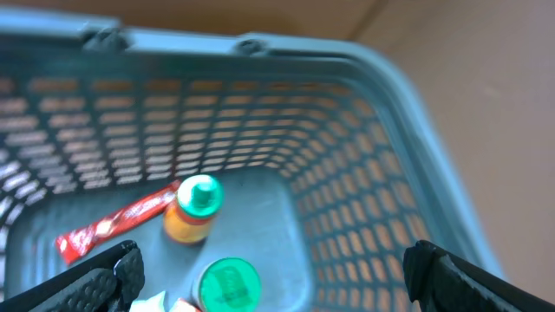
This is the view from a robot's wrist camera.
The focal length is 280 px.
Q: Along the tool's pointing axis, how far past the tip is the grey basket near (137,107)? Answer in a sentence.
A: Counting only the direction the gripper points, the grey basket near (137,107) is ahead of the jaw tips by 17 centimetres.
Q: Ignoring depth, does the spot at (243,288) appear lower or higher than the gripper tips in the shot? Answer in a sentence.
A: In the shot, the spot at (243,288) appears lower than the gripper tips.
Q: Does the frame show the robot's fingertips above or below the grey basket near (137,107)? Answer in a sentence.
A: In the frame, the robot's fingertips are below the grey basket near (137,107).
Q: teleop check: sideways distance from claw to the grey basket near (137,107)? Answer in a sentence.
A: The sideways correction needed to align the end effector with the grey basket near (137,107) is 12 centimetres to the left.
